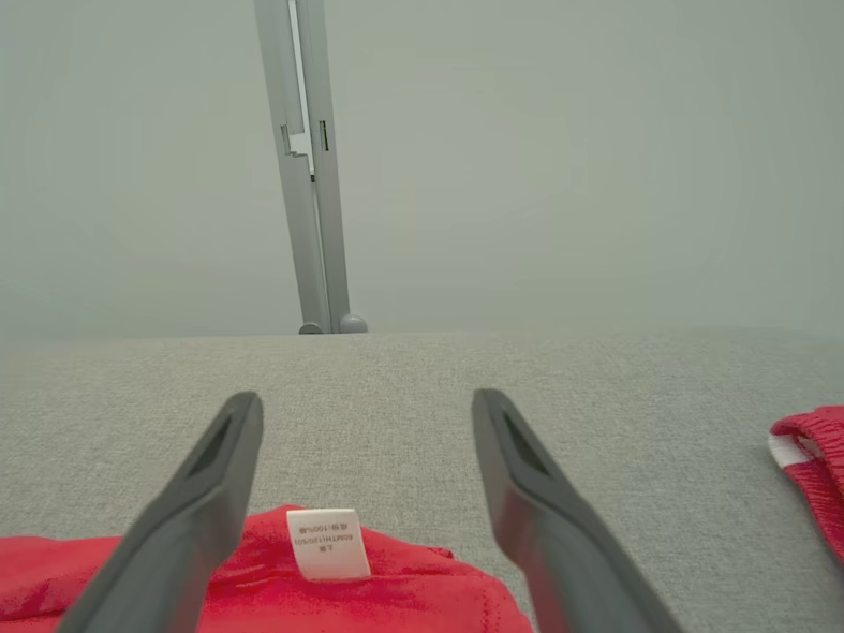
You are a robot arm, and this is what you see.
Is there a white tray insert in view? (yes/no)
No

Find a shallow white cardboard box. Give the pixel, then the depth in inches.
Not in the image

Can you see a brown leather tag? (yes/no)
No

